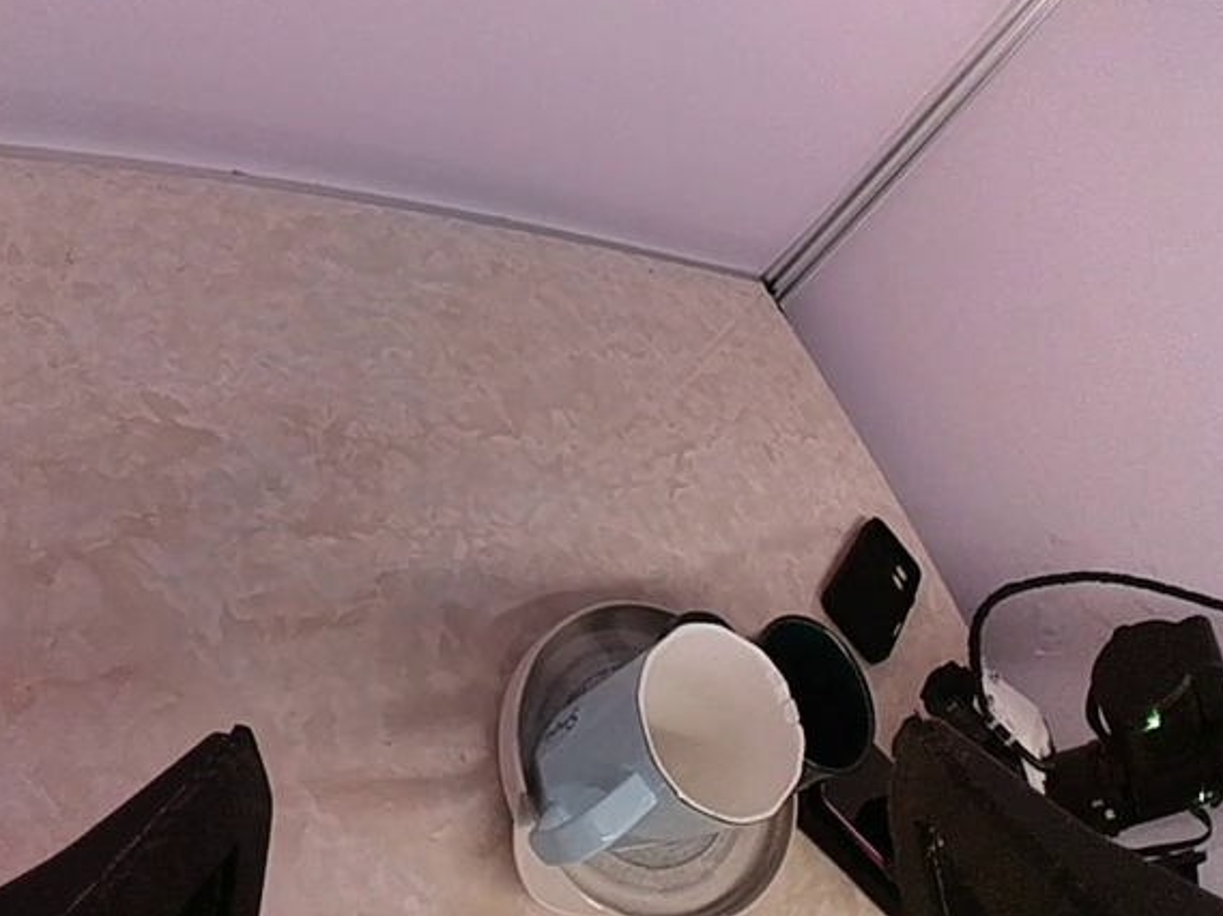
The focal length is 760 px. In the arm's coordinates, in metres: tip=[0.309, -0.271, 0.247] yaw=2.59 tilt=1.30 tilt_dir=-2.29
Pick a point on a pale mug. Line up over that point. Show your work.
Pale mug: at (684, 747)
Where the gripper would land: (255, 909)
Gap right in the picture ≈ 0.164 m
Gap up in the picture ≈ 0.087 m
Picture right, in the arm's axes = (cos(yaw), sin(yaw)) = (cos(2.59), sin(2.59)) = (-0.852, 0.524)
Picture up, in the arm's axes = (-sin(yaw), cos(yaw)) = (-0.524, -0.852)
Move = gap right × picture right + gap up × picture up = 0.164 × (-0.852, 0.524) + 0.087 × (-0.524, -0.852) = (-0.185, 0.012) m
Goal = tip + move = (0.309, -0.271) + (-0.185, 0.012) = (0.124, -0.259) m
Length of the move = √((-0.185)² + 0.012²) = 0.185 m
Lined up before moving (within 0.02 m)? 0.185 ≥ 0.02, so no
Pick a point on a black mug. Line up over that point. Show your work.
Black mug: at (828, 682)
Where the gripper would land: (255, 909)
Gap right in the picture ≈ 0.264 m
Gap up in the picture ≈ 0.133 m
Picture right, in the arm's axes = (cos(yaw), sin(yaw)) = (cos(2.59), sin(2.59)) = (-0.852, 0.524)
Picture up, in the arm's axes = (-sin(yaw), cos(yaw)) = (-0.524, -0.852)
Move = gap right × picture right + gap up × picture up = 0.264 × (-0.852, 0.524) + 0.133 × (-0.524, -0.852) = (-0.295, 0.025) m
Goal = tip + move = (0.309, -0.271) + (-0.295, 0.025) = (0.014, -0.246) m
Length of the move = √((-0.295)² + 0.025²) = 0.296 m
Lined up before moving (within 0.02 m)? 0.296 ≥ 0.02, so no
